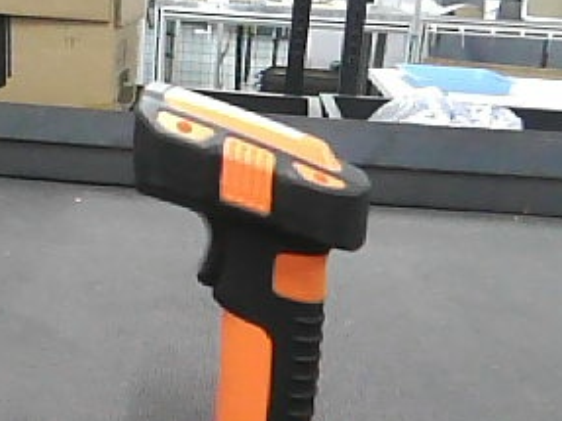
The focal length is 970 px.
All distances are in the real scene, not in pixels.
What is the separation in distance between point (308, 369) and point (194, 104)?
117 millimetres

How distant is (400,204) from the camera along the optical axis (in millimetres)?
974

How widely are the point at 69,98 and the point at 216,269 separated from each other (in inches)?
25.62

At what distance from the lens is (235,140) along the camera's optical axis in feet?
1.188

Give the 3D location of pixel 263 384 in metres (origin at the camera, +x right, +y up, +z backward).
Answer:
(-0.007, -0.072, -0.395)

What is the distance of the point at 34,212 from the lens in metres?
0.850

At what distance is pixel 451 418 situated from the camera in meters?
0.534

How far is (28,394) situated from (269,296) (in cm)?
19.5

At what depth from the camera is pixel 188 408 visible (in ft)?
1.680

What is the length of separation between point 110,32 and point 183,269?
13.63 inches

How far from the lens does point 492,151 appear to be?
0.971m

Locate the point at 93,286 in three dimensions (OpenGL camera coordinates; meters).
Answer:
(-0.134, -0.055, -0.679)

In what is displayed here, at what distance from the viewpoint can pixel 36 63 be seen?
38.52 inches

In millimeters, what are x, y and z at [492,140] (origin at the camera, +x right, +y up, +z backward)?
(204, 68, -970)

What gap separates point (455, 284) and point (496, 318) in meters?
0.068

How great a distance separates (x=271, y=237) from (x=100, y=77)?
658 mm

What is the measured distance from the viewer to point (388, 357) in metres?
0.607

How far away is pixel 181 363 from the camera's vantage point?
0.567 m
